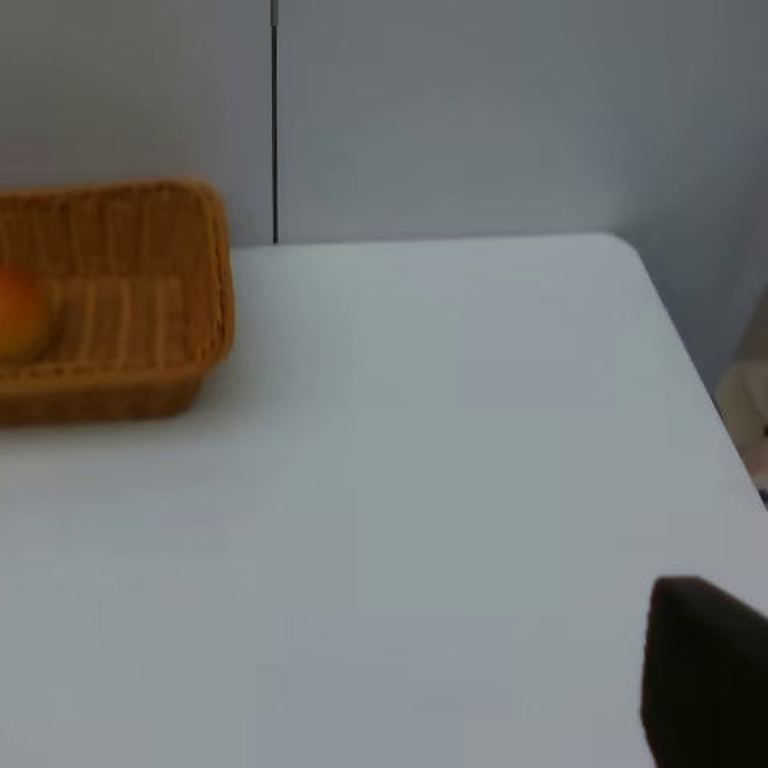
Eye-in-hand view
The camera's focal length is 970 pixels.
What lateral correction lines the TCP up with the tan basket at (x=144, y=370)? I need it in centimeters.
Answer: Left 5.6cm
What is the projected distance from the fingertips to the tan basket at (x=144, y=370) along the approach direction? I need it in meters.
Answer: 0.420m
